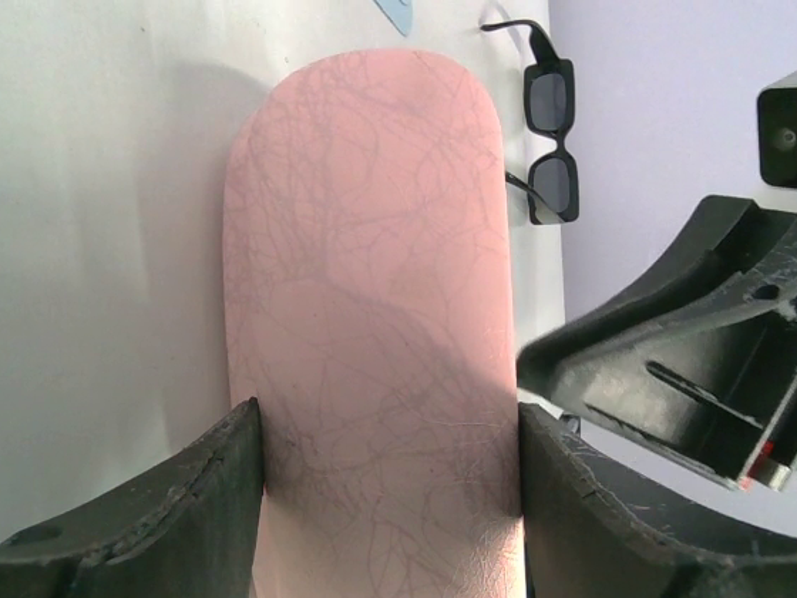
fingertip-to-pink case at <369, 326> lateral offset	Left 0.5 centimetres
